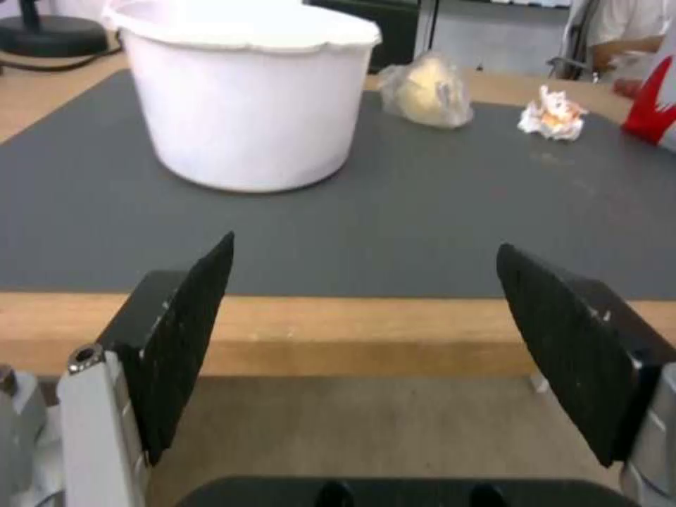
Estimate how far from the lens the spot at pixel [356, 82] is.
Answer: 280 mm from the camera.
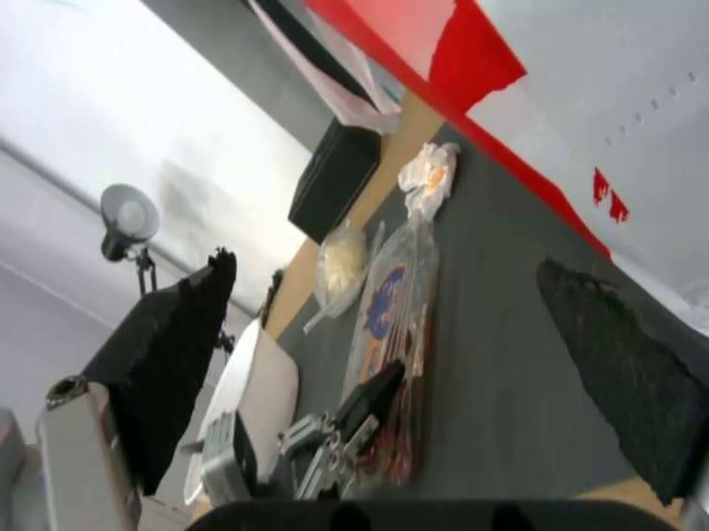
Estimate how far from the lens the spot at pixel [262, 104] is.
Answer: 850 mm from the camera.
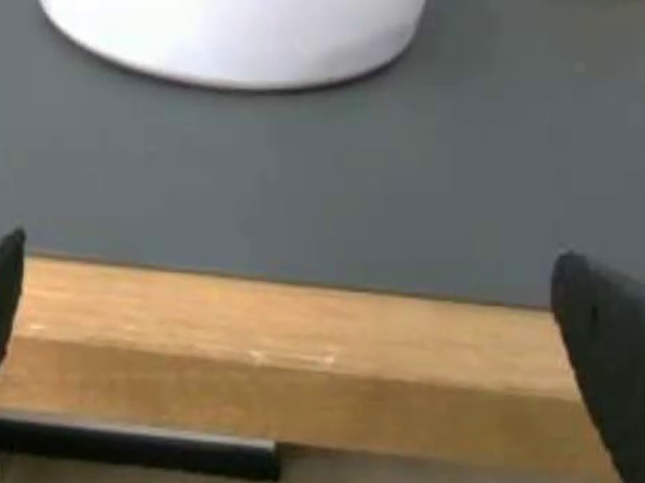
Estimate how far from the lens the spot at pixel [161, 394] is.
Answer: 178 mm from the camera.
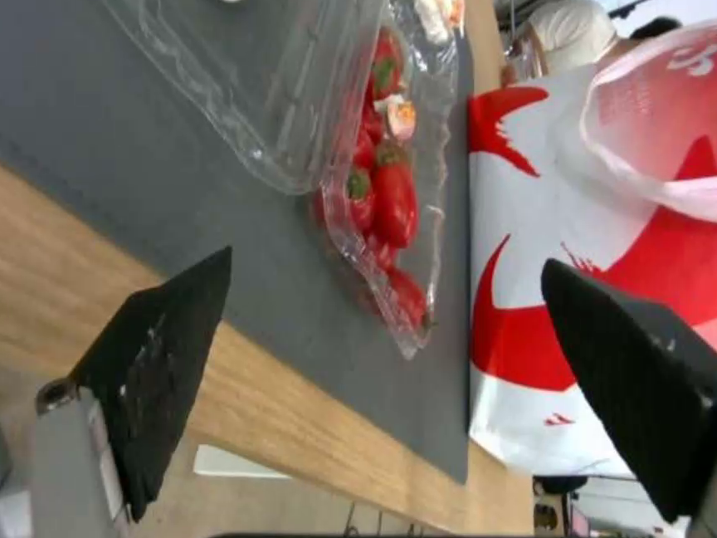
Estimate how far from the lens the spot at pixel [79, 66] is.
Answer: 105 mm from the camera.
